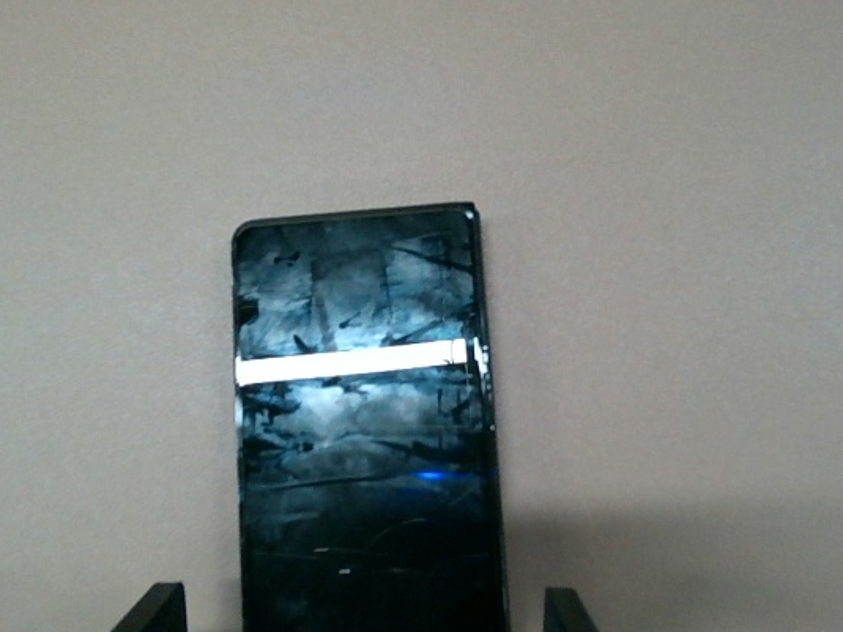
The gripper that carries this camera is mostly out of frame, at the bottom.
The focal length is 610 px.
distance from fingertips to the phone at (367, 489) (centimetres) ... 3.1
